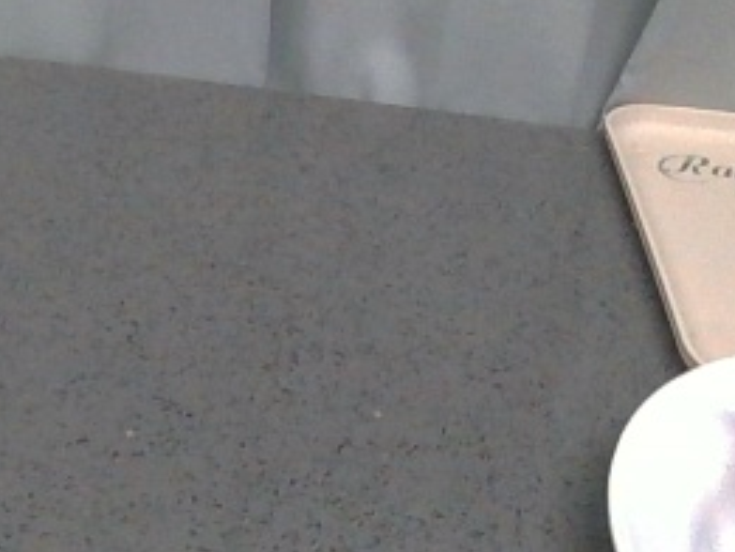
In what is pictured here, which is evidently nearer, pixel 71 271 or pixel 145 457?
pixel 145 457

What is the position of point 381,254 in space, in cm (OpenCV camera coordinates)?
(0.5, -1.0, 55.0)

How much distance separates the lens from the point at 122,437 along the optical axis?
0.42 metres

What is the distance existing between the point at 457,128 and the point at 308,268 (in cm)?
18.7

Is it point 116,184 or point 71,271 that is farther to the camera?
point 116,184

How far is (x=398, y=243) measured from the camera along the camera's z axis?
1.835ft

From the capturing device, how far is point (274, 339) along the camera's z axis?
48.1 centimetres

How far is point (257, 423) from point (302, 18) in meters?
0.31

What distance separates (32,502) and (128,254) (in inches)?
6.40

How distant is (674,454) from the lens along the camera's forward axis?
413 millimetres

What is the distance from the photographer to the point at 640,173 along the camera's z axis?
0.65 metres

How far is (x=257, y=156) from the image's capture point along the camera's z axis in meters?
0.61

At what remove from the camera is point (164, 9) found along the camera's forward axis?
0.66 metres

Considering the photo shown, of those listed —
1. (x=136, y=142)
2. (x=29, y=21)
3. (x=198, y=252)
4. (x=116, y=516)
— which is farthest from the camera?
(x=29, y=21)

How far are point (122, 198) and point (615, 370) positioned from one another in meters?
0.25

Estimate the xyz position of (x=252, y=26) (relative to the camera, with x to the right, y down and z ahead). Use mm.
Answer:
(-69, -148, 663)

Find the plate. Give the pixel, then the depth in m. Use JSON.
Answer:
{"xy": [694, 539], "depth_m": 0.398}

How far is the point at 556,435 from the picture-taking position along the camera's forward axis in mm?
457
